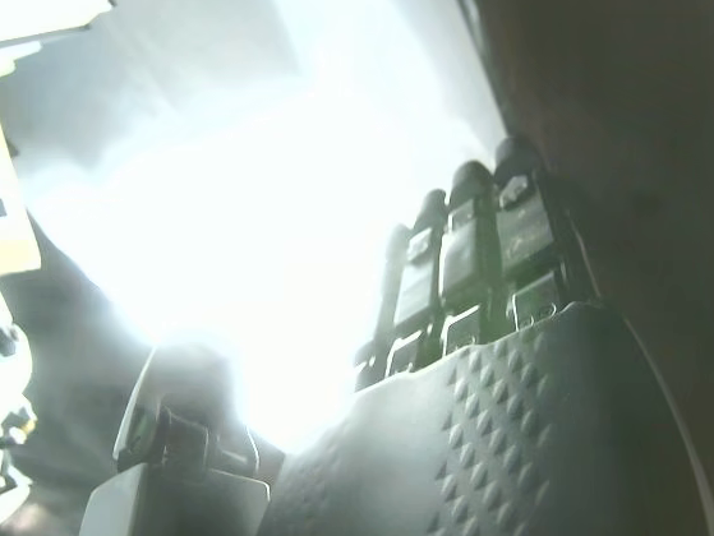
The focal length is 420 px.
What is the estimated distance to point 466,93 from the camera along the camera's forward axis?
0.951 feet

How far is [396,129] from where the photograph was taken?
13.17 inches

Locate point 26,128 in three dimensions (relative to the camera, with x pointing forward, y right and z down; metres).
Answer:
(0.537, -0.389, -0.164)

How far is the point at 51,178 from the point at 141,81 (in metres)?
0.23

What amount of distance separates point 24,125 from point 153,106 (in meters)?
0.20

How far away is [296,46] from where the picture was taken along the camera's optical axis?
1.139ft

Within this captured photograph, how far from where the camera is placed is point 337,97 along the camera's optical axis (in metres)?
0.35

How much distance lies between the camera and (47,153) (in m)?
0.55

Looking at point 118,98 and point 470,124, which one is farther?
point 118,98

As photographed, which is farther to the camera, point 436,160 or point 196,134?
point 196,134

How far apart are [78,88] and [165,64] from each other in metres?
0.13

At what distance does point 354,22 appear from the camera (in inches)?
12.12

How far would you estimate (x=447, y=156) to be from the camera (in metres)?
0.32

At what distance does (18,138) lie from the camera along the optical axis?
1.799 feet

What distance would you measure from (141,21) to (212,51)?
78 mm

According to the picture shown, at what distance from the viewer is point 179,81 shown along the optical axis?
1.398 feet

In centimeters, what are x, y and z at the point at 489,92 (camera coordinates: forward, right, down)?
(28.2, 8.8, -11.6)

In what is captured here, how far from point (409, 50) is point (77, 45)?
0.36 m

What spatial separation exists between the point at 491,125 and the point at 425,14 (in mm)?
81

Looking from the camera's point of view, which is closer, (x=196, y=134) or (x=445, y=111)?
(x=445, y=111)

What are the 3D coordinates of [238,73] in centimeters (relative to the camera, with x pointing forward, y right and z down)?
(39.1, -10.2, -16.9)
